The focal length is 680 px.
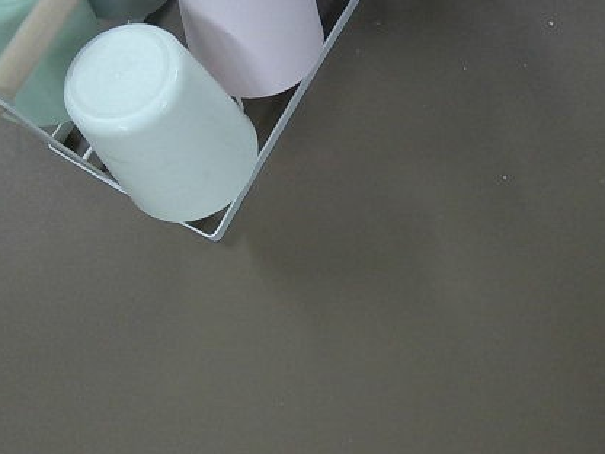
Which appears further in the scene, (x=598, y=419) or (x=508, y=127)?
(x=508, y=127)

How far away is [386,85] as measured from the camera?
44.4 cm

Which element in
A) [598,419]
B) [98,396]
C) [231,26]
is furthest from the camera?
[98,396]

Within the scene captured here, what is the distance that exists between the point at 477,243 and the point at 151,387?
22.0 cm

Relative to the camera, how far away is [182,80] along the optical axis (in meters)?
0.288

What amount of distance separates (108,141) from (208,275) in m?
0.159

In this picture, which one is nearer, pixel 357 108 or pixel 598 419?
pixel 598 419

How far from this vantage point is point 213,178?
1.081 ft

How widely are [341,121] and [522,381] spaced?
197mm

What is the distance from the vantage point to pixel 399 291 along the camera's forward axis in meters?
0.418

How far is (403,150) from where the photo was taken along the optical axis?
435 millimetres

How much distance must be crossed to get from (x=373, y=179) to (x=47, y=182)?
0.715 ft

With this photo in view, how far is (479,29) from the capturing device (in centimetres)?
44.4

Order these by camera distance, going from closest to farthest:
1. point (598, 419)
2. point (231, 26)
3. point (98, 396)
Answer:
1. point (231, 26)
2. point (598, 419)
3. point (98, 396)

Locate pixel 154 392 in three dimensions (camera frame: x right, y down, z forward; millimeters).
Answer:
(-91, 102, 424)

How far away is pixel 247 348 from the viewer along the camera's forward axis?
0.422m

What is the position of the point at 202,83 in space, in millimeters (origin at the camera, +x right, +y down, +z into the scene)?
(-45, -65, 304)

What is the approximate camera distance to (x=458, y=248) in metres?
0.419

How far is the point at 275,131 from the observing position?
0.442 m

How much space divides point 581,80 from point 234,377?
290mm

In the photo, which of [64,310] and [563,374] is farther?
[64,310]

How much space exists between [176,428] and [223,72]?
0.713ft

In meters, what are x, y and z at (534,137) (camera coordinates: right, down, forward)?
(0.148, -0.057, 0.426)
